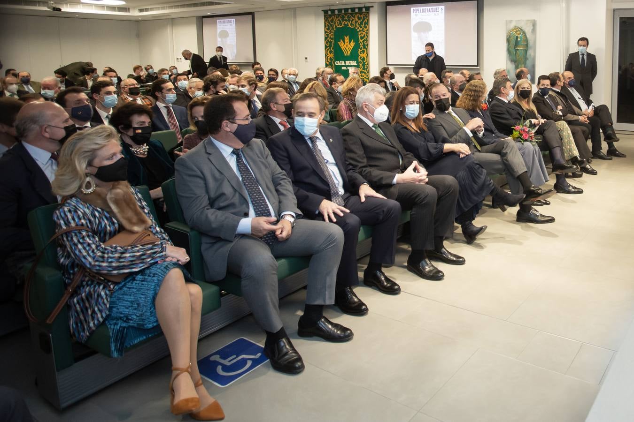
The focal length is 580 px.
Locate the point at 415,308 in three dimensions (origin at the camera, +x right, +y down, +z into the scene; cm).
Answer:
(58, 58, 343)

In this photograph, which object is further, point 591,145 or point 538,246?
point 591,145

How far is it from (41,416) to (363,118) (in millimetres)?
2731

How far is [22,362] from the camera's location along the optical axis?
9.39 ft

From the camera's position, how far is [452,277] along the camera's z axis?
389 centimetres

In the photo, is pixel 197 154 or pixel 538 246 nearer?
pixel 197 154

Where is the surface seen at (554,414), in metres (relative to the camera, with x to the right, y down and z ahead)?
(0.98, 0.84, 2.38)

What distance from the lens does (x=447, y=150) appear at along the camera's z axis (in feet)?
14.8

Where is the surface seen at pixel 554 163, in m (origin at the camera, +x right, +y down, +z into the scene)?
(2.55, -0.51, 6.20)

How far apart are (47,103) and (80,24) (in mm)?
18183

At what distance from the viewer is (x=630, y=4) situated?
34.2ft

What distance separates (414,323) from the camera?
3.23m

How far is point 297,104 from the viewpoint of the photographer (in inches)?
141

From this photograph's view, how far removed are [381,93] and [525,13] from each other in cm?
869

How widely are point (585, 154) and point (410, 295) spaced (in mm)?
4619

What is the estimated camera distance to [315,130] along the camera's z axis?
143 inches

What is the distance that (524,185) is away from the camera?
5.10 m

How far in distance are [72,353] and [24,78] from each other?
11.1 meters

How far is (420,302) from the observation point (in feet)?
11.5

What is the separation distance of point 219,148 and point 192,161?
0.19 metres

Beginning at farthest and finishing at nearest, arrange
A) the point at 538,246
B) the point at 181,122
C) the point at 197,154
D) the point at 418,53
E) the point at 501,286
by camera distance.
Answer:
the point at 418,53, the point at 181,122, the point at 538,246, the point at 501,286, the point at 197,154

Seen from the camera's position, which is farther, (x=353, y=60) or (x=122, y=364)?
(x=353, y=60)

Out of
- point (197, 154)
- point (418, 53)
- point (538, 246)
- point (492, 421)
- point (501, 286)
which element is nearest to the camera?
point (492, 421)
